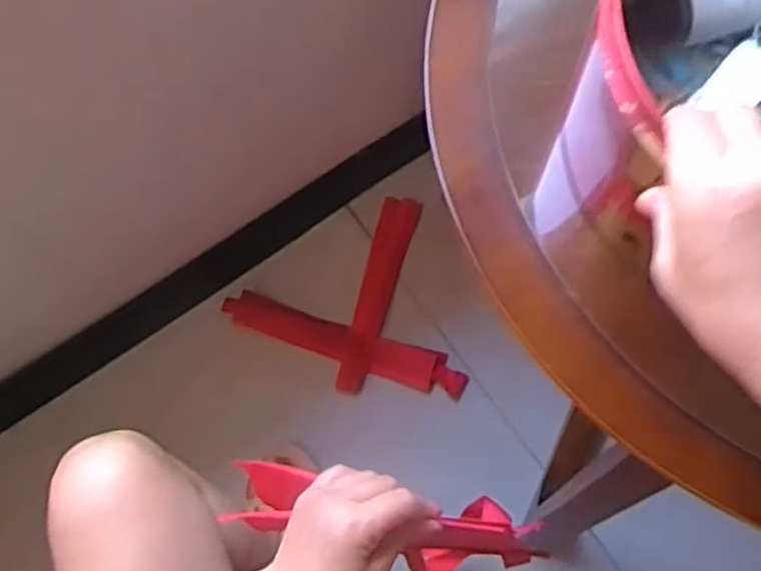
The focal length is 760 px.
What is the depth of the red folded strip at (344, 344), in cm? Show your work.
Endpoints: (221, 309), (464, 389)
Real span: about 34.3 cm
Span in the image = sqrt((464 - 221)^2 + (389 - 309)^2) = 256 px
Depth = focal length * real span / span in the image = 760 * 34.3 / 256 = 101.8 cm
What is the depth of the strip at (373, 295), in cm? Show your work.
Endpoints: (405, 198), (342, 391)
Real span: about 27.8 cm
Span in the image = sqrt((405 - 342)^2 + (391 - 198)^2) = 203 px
Depth = focal length * real span / span in the image = 760 * 27.8 / 203 = 104.1 cm
